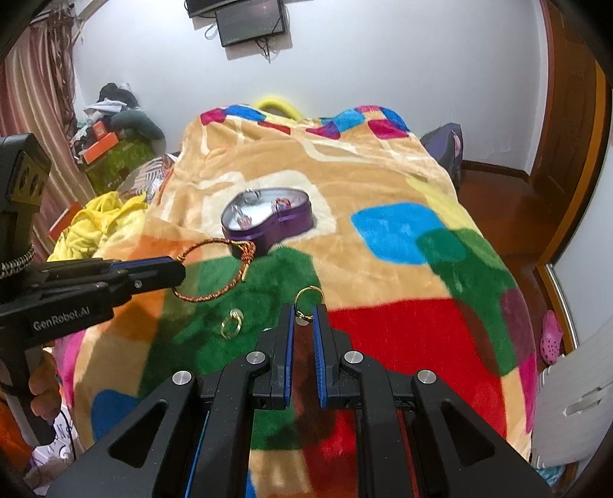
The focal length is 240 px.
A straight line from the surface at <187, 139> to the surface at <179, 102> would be 1056 millimetres long.
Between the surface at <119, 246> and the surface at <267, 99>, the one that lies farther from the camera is the surface at <267, 99>.
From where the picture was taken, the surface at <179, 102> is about 1280 millimetres away.
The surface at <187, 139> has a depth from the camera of 664 millimetres.
